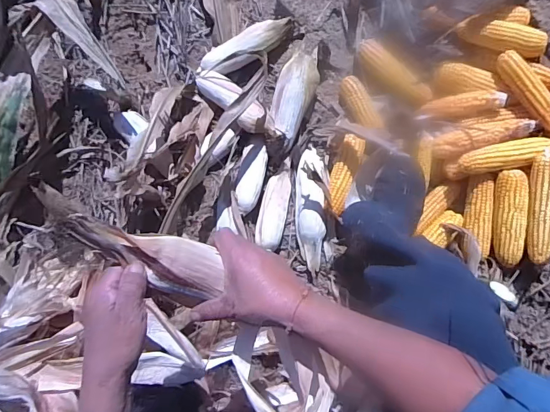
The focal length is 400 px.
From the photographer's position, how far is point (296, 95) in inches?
32.17

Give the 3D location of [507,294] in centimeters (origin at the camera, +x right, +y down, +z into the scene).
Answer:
(38.0, 14.5, 65.6)

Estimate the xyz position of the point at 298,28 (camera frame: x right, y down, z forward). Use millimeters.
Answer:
(51, -393, 887)

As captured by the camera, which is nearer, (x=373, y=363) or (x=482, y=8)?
(x=373, y=363)

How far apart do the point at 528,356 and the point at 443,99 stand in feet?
1.724

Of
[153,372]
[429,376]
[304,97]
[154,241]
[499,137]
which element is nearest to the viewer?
[429,376]

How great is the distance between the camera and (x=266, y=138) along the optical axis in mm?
833

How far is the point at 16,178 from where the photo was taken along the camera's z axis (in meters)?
0.689

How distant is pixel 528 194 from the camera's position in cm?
72.2

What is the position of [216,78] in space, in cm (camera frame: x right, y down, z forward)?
(-12.4, -27.0, 85.2)

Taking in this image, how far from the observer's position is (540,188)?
2.322 feet

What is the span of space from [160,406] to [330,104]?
65.0 cm

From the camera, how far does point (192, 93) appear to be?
2.839 feet

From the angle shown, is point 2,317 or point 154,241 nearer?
point 154,241

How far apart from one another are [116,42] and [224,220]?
0.490 m

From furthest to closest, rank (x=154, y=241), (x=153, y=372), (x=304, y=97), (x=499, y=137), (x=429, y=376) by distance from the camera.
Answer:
(x=304, y=97), (x=499, y=137), (x=153, y=372), (x=154, y=241), (x=429, y=376)

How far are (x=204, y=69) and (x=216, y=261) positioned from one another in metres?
0.584

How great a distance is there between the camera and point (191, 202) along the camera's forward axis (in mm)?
839

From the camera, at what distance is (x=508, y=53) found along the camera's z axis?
73.8 cm

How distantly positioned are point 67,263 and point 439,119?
77.0 cm

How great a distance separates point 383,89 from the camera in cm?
82.4

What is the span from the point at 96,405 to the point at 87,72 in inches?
32.02

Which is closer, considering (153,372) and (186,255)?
(186,255)
